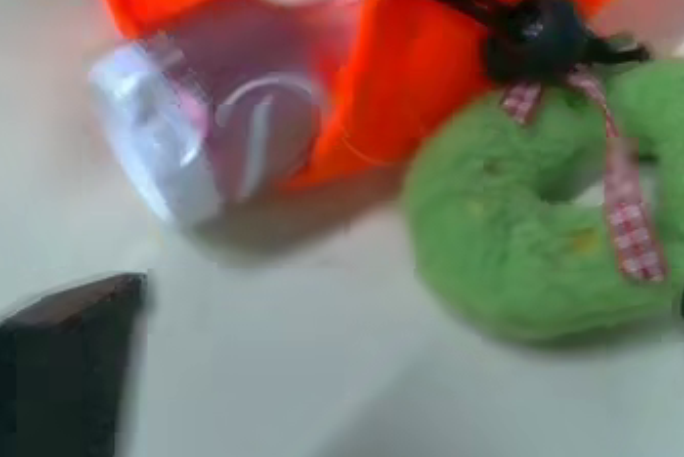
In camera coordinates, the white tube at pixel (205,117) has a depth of 148 mm.
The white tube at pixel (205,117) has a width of 49 mm.
